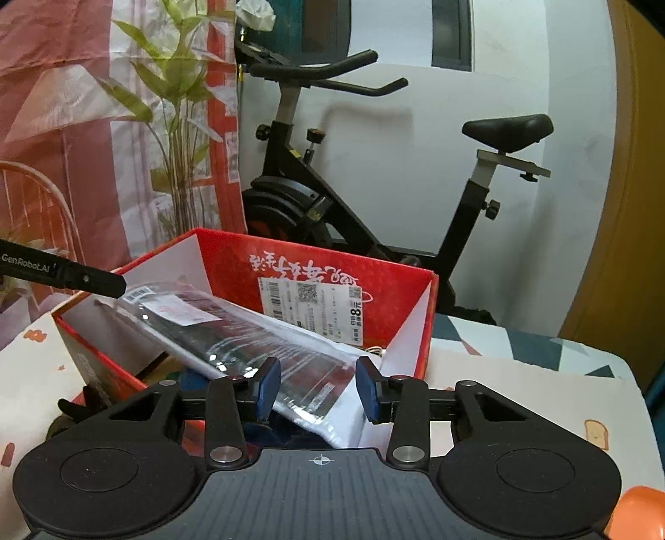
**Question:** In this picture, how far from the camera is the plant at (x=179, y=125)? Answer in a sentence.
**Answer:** Measured from the camera, the plant at (x=179, y=125) is 578 mm away.

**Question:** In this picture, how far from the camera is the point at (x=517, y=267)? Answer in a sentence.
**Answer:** Measured from the camera, the point at (x=517, y=267) is 966 mm away.

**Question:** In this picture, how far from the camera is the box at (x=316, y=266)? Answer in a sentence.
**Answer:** Measured from the camera, the box at (x=316, y=266) is 327 mm away.

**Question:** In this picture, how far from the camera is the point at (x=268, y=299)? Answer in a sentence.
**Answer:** Measured from the camera, the point at (x=268, y=299) is 372 mm away.

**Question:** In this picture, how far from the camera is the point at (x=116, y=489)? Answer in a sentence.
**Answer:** Measured from the camera, the point at (x=116, y=489) is 42 mm away.

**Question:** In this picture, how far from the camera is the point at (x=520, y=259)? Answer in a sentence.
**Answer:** Measured from the camera, the point at (x=520, y=259) is 950 mm away.

